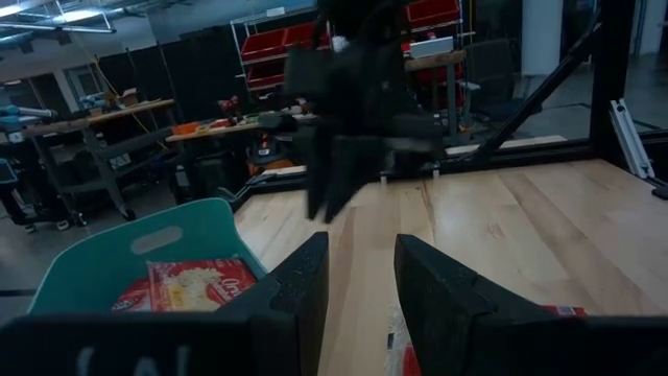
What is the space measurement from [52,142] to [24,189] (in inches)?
22.73

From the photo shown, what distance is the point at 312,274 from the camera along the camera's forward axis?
7.5cm

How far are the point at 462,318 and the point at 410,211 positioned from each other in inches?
20.60

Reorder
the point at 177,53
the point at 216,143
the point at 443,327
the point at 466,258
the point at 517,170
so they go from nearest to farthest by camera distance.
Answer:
the point at 443,327
the point at 466,258
the point at 517,170
the point at 216,143
the point at 177,53

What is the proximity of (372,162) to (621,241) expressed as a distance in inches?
13.25

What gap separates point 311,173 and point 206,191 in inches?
124.70

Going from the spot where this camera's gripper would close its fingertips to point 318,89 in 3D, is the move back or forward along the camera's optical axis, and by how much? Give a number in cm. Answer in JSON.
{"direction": "forward", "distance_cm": 15.6}

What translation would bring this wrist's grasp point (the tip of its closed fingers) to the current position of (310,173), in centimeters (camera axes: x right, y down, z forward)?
(-3.3, -3.4, 19.5)

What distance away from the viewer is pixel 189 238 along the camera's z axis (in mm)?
430

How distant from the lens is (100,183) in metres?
3.453

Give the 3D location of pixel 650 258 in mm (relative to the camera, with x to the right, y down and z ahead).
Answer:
(343, 74, 364)

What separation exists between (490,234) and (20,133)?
4.493 metres

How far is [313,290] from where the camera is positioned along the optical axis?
7.3 cm

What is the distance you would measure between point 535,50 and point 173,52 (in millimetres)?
4325

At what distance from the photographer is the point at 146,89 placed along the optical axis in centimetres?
432.6

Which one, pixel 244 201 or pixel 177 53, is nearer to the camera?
pixel 244 201

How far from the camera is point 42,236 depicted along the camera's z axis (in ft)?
11.671

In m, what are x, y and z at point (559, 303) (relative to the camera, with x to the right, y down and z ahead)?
(0.222, 0.111, 0.331)

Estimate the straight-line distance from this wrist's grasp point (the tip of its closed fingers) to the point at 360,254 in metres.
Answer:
0.378

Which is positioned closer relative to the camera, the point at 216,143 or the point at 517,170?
the point at 517,170

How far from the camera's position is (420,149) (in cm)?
27.4

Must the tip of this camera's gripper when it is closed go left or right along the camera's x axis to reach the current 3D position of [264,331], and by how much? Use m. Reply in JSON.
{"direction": "left", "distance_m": 0.019}

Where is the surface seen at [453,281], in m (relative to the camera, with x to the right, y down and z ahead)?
(0.025, 0.019, 0.071)

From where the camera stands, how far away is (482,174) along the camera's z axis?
66.1cm

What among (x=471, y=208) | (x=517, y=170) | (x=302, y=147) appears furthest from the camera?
(x=517, y=170)

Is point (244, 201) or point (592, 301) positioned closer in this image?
point (592, 301)

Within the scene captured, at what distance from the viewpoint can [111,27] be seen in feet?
15.109
